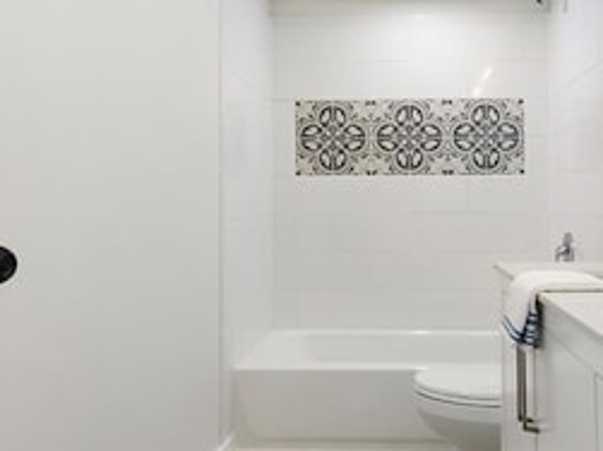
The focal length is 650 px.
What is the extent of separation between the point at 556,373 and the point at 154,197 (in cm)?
124

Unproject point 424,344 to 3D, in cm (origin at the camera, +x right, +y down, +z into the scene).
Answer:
(70, 66, 361)

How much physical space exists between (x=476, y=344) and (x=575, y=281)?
8.30 ft

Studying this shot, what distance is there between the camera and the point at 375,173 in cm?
377

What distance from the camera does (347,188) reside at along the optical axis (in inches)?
150

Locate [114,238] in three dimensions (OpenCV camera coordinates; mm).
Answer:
(-435, 25, 1638)

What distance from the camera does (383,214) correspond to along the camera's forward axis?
378 cm

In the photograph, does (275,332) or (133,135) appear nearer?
(133,135)

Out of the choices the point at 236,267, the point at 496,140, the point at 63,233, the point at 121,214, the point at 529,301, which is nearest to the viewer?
the point at 529,301

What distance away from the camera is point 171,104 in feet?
6.75

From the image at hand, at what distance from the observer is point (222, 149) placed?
2661 mm

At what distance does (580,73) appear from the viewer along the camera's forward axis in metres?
2.77

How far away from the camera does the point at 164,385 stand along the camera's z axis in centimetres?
203

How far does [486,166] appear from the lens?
367cm

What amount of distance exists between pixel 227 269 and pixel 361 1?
191 centimetres

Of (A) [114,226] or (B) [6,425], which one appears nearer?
(B) [6,425]

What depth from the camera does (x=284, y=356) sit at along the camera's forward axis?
341 cm

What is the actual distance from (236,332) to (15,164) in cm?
183

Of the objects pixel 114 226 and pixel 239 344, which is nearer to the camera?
pixel 114 226

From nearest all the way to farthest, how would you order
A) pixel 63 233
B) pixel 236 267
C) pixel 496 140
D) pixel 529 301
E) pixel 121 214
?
pixel 529 301, pixel 63 233, pixel 121 214, pixel 236 267, pixel 496 140

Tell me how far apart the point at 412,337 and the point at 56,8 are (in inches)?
109

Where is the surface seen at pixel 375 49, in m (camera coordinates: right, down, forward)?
(0.45, -1.05, 3.76)

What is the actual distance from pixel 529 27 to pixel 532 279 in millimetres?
2883
